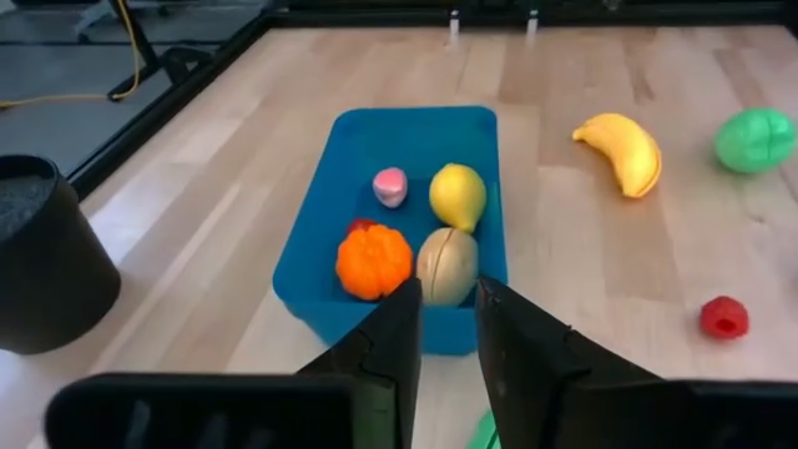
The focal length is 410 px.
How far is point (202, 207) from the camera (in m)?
0.37
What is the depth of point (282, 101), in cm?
49.2
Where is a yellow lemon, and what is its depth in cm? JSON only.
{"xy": [458, 197], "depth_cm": 29.1}
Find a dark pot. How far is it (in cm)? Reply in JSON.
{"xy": [45, 250], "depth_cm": 24.1}
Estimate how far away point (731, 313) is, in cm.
22.9
